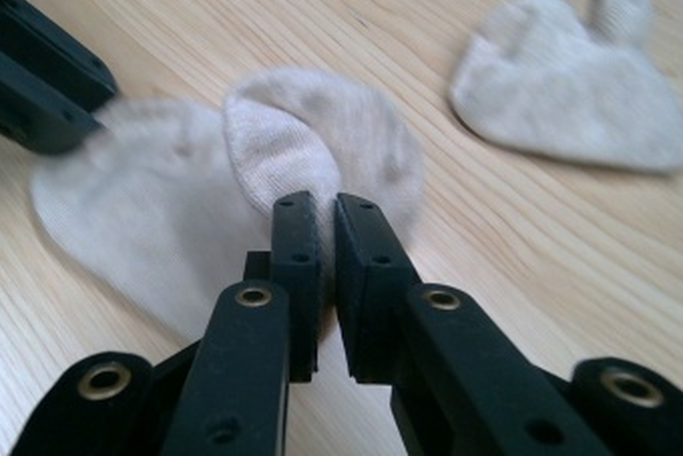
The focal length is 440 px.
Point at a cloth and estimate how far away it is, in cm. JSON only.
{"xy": [561, 93], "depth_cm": 17.7}
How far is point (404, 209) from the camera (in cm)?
15.2
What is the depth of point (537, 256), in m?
0.15
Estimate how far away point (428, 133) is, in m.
0.18
